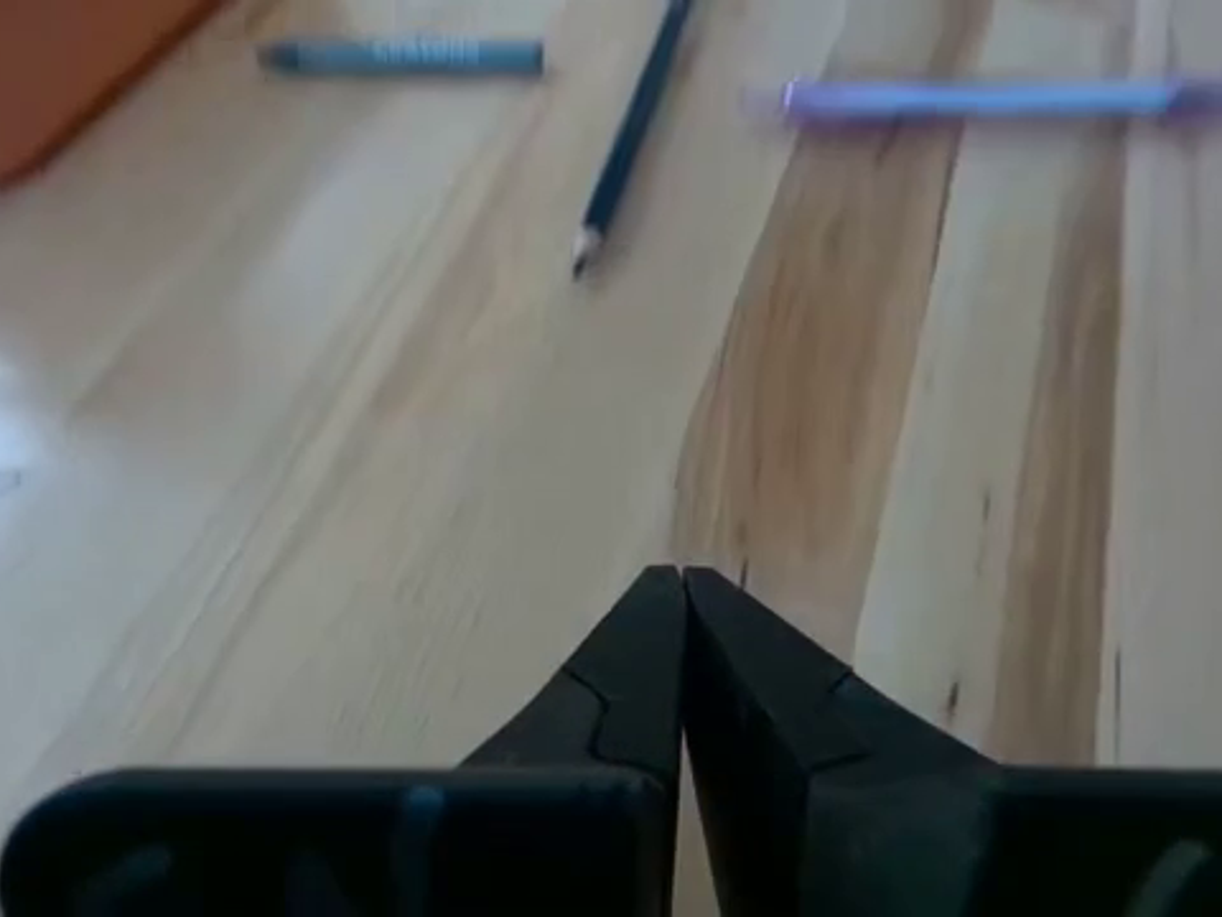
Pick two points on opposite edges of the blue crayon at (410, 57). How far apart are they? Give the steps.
Real span ≈ 8.8 cm
Endpoints: (260, 57), (543, 57)
Apparent span = 543 - 260 = 283 px
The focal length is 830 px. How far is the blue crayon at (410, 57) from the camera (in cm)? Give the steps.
Distance from the camera = focal length × real span / apparent span = 830 × 8.8 / 283 = 25.8 cm
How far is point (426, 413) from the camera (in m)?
0.183
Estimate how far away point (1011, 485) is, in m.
0.171
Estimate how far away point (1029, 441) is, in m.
0.177
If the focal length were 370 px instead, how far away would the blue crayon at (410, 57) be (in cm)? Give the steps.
Distance from the camera = focal length × real span / apparent span = 370 × 8.8 / 283 = 11.5 cm
